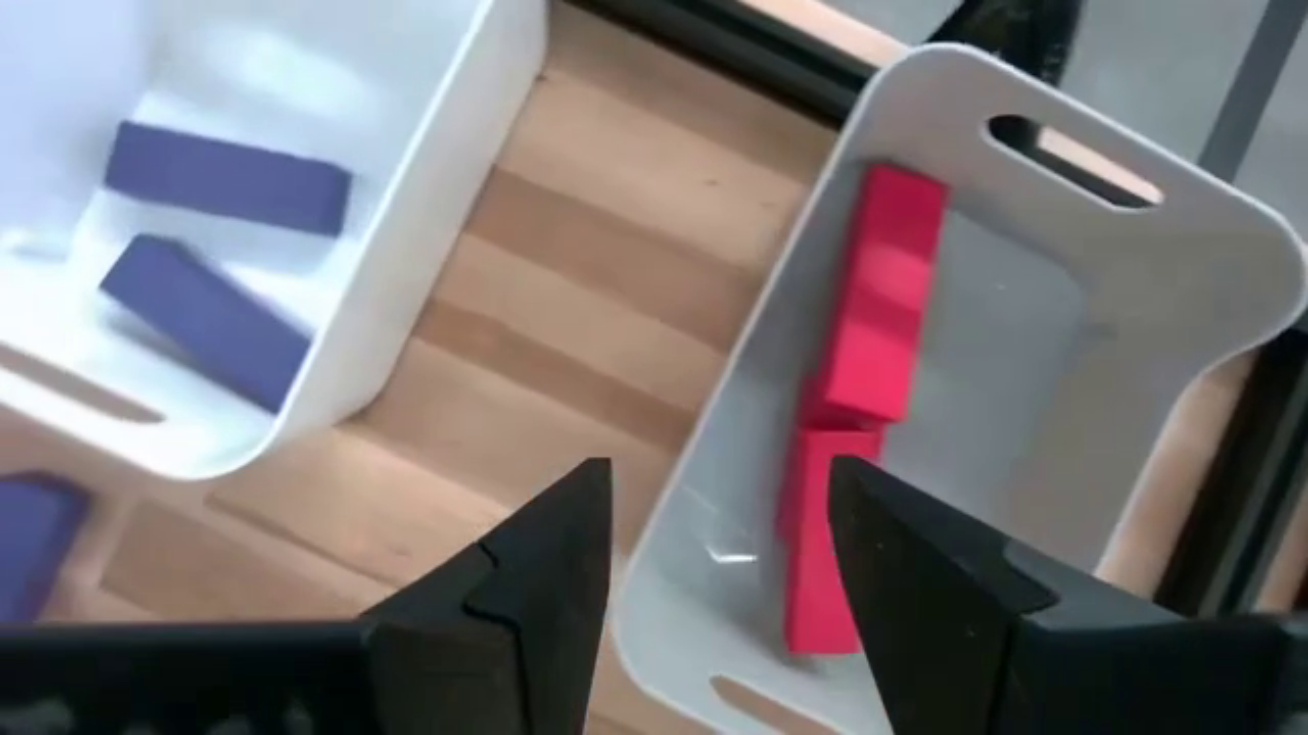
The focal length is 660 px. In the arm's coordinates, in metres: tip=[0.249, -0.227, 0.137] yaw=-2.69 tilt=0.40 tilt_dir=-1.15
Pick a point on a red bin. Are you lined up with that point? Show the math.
Red bin: at (1106, 307)
Spot straight below the gripper: (688, 431)
Gap right in the picture ≈ 0.160 m
Gap up in the picture ≈ 0.047 m
Picture right, in the arm's axes = (cos(yaw), sin(yaw)) = (cos(-2.69), sin(-2.69)) = (-0.900, -0.436)
Picture up, in the arm's axes = (-sin(yaw), cos(yaw)) = (0.436, -0.900)
Move = gap right · picture right + gap up · picture up = 0.160 · (-0.900, -0.436) + 0.047 · (0.436, -0.900) = (-0.124, -0.112) m
New position = tip + move = (0.249, -0.227) + (-0.124, -0.112) = (0.125, -0.339) m
Distance to move = √((-0.124)² + (-0.112)²) = 0.167 m
Lined up (within 0.02 m)? 0.167 ≥ 0.02, so no
